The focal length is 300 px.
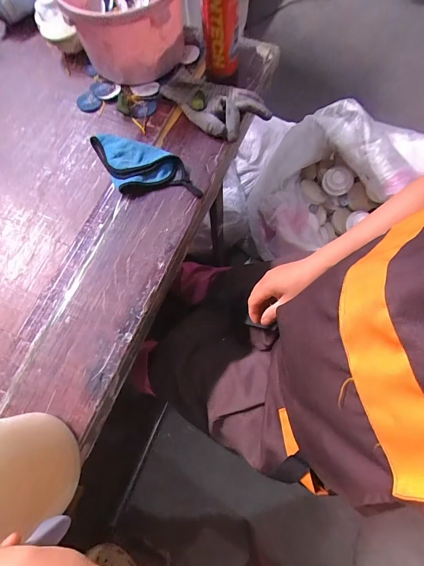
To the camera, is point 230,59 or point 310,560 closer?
point 230,59

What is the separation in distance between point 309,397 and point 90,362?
1.012 ft

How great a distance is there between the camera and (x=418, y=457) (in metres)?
0.19

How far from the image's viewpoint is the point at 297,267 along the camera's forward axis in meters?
0.43

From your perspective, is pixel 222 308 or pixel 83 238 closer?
pixel 83 238

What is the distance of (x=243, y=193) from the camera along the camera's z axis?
91.1 cm

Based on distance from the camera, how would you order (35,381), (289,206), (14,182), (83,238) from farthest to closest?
(289,206), (14,182), (83,238), (35,381)

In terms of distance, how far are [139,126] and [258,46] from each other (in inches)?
10.50

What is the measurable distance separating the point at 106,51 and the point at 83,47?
4.7cm

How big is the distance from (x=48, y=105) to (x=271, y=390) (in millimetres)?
685

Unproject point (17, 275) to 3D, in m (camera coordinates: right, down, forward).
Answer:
(-0.314, -0.012, 0.481)

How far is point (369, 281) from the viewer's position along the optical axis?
0.23 m

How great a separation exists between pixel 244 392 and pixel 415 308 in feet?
1.19

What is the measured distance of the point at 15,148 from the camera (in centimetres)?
56.2

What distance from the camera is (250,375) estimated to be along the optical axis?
0.53 meters

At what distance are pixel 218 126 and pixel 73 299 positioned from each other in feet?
1.25

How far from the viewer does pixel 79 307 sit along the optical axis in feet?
1.51

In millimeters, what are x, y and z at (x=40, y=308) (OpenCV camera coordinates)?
(-267, 40, 463)

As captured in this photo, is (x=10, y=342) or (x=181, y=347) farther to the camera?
(x=181, y=347)

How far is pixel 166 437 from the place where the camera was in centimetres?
97.9

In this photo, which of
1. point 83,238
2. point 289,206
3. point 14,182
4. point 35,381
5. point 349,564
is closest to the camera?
point 35,381

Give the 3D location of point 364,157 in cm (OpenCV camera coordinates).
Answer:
(34.2, -28.1, 66.9)

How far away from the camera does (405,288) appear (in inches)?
7.71
